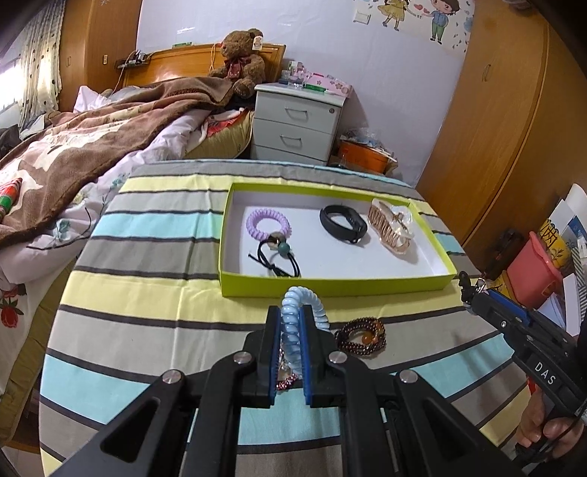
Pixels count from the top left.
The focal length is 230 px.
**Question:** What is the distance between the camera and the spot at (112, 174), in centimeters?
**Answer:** 41.4

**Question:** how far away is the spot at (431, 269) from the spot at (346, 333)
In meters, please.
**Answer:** 0.184

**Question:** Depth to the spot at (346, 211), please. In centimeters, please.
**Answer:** 31.7

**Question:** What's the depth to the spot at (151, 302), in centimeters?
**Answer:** 17.8

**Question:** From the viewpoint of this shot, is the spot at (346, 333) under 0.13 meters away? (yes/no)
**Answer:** no

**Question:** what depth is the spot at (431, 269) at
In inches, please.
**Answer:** 11.2

